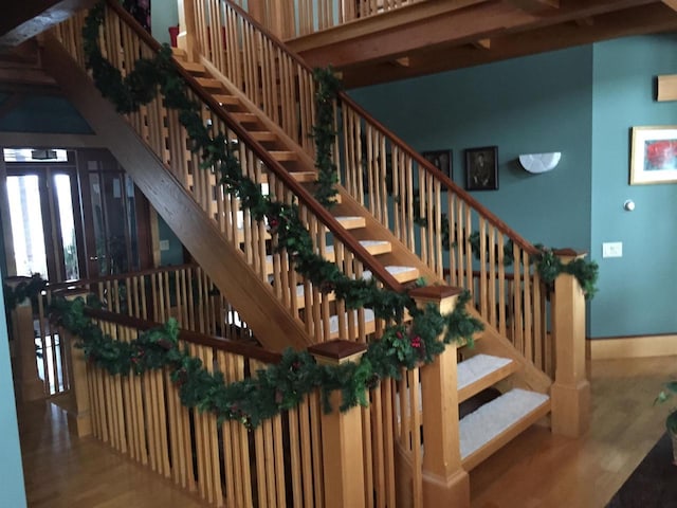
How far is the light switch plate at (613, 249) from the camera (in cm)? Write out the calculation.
Opposite edges: (602, 250), (623, 250)
Physical span: about 18.6 cm
Span in pixels = 623 - 602 = 21 px
Focal length: about 570 px
Distance = focal length * physical span / span in pixels = 570 * 18.6 / 21 = 504.9 cm
